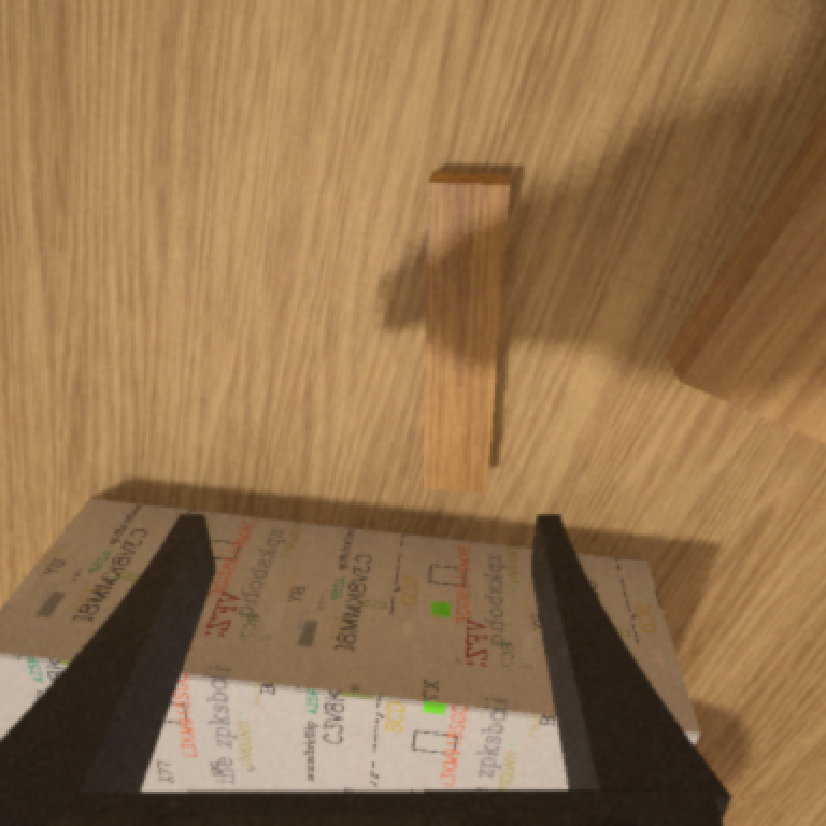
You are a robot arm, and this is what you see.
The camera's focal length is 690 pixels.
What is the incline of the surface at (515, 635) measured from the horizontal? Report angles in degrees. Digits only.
90
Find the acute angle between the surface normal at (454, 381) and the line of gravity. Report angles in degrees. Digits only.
0
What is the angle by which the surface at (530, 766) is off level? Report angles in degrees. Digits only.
0
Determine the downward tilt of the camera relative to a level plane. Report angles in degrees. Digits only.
60
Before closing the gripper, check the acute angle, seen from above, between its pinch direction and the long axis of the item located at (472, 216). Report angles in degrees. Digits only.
89
